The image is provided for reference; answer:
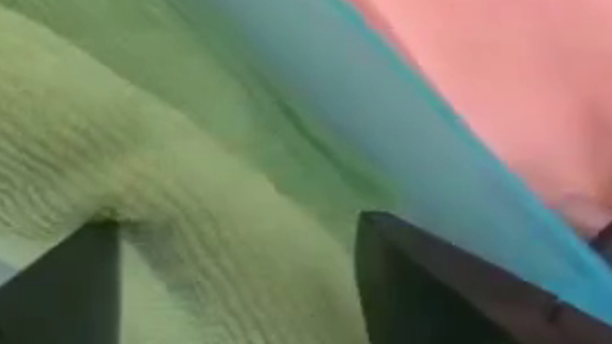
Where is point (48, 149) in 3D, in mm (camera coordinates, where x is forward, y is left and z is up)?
(104, 38, 3)

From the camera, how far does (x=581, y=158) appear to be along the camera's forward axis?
18.7cm

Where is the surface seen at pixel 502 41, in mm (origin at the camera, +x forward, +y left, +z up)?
(173, -43, 30)

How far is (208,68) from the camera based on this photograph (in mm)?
144

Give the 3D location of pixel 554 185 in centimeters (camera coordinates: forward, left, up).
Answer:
(18.6, -5.7, -0.3)

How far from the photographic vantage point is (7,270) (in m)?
0.15

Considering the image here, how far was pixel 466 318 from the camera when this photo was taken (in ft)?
0.26

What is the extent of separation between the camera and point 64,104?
104mm

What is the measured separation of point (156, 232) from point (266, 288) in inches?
0.78

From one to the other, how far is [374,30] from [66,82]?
0.251 feet

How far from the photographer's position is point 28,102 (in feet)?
0.34

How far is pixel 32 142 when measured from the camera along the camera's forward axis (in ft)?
0.34

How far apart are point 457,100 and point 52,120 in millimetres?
99

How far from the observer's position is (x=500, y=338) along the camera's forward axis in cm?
7.4

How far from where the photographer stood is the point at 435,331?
0.09 m
